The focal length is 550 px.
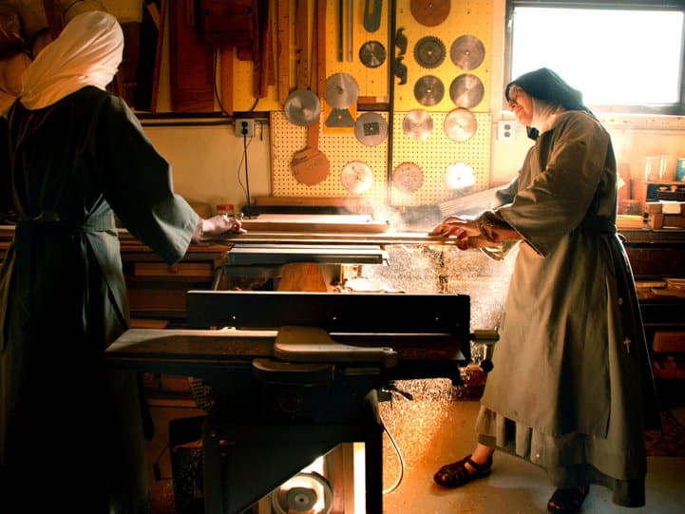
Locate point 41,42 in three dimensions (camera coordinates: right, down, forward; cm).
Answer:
(-174, -124, 319)

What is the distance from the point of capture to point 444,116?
3213 mm

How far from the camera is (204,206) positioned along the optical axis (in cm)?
331

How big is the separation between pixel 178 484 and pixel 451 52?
2607 millimetres

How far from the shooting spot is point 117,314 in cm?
165

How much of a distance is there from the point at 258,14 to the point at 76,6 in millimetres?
1057

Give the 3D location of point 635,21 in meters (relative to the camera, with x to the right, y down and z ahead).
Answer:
(1.77, -1.42, 3.31)

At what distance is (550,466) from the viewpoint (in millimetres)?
1908

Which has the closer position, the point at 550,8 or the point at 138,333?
the point at 138,333

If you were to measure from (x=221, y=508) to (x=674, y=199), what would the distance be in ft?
9.42

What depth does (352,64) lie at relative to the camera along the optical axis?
10.4 feet

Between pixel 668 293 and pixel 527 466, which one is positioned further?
pixel 668 293

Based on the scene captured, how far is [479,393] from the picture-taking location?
10.0 ft

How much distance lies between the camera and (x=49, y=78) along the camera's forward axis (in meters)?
1.53

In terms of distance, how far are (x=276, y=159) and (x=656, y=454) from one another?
2.48 meters

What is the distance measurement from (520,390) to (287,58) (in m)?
2.23

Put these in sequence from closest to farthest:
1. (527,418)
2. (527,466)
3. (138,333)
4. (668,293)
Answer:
(138,333), (527,418), (527,466), (668,293)

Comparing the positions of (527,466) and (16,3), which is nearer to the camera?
(527,466)

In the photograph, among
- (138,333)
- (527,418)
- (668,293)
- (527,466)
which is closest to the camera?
(138,333)

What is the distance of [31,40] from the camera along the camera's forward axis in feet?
10.6

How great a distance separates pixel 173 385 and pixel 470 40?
8.34 ft

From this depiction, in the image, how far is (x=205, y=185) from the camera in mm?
3361

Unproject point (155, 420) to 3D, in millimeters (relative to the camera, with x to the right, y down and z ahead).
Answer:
(-976, 852, 2873)
